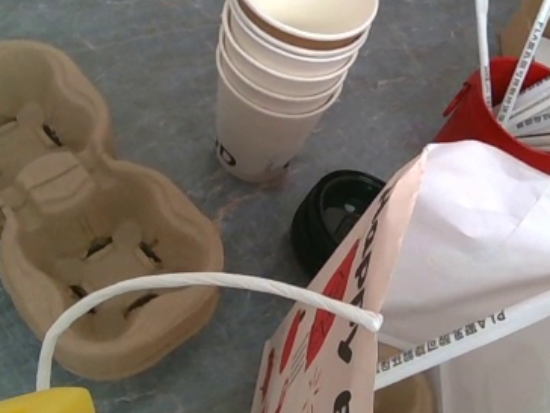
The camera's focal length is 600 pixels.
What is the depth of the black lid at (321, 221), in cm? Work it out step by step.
Real size: about 7.6 cm
Edge pixels: (296, 254), (360, 172)
Size in pixels = sqrt((360 - 296)^2 + (254 - 172)^2) = 104 px
Depth = focal length * real size / size in pixels = 600 * 7.6 / 104 = 43.8 cm
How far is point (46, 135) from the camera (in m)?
0.388
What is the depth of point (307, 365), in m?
0.239
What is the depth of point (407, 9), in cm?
64.2
